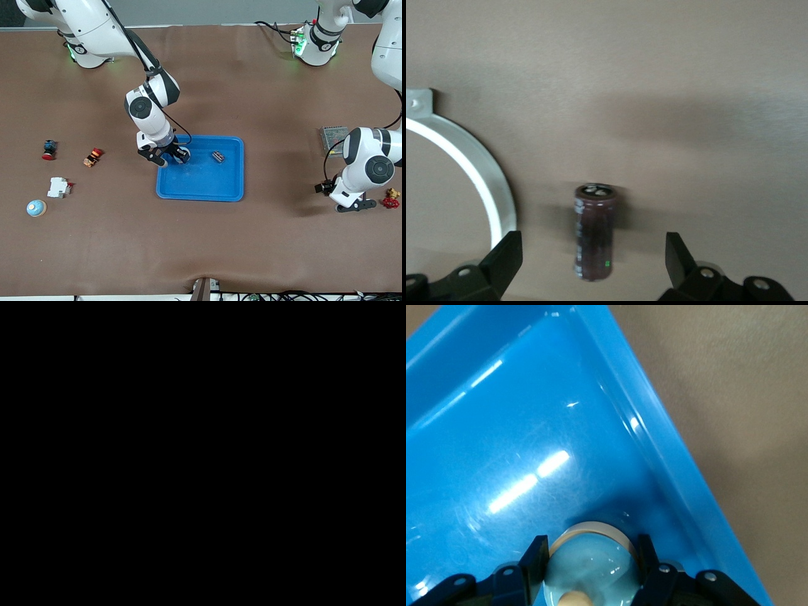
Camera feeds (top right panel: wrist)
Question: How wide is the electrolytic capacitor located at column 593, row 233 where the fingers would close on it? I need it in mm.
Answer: 25

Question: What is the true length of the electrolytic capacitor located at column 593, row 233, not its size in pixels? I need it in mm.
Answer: 67

